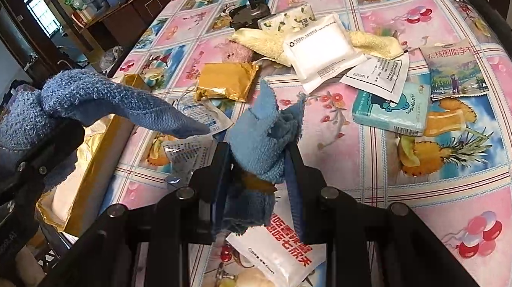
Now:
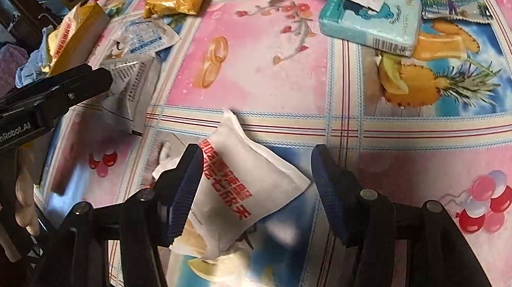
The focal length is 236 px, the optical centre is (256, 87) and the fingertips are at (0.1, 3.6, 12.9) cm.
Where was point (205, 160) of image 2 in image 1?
[274, 227]
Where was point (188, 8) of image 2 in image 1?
[237, 96]
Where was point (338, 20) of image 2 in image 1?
[367, 113]
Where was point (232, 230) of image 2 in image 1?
[298, 274]
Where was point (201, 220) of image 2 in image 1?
[273, 270]
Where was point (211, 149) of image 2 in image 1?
[279, 219]
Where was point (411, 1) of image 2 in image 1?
[422, 89]
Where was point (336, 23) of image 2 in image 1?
[366, 116]
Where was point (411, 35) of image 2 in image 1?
[422, 121]
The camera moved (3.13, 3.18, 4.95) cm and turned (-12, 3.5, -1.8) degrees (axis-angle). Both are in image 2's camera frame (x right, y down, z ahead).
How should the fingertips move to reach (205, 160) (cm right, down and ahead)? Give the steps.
Match in image 1: (274, 227)
Lens distortion: too large to triangulate
Depth by eye ~ 13.4 cm
Right of the camera ~ -3.0 cm
Down from the camera ~ 4.4 cm
From the fingertips = (right, down, depth) - fingertips = (-3.0, 4.4, 13.4) - (0.1, 3.6, 12.9) = (-3.1, 0.8, 0.5) cm
Between the fingers? maybe
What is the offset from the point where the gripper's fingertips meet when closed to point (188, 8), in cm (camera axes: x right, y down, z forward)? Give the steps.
Match in image 1: (237, 96)
Lens distortion: too large to triangulate
Depth by eye ~ 22.4 cm
Right of the camera ~ -7.0 cm
Down from the camera ~ -8.1 cm
From the fingertips = (right, down, depth) - fingertips = (-7.0, -8.1, 22.4) - (0.1, 3.6, 12.9) = (-7.1, -11.7, 9.5) cm
Between the fingers? no
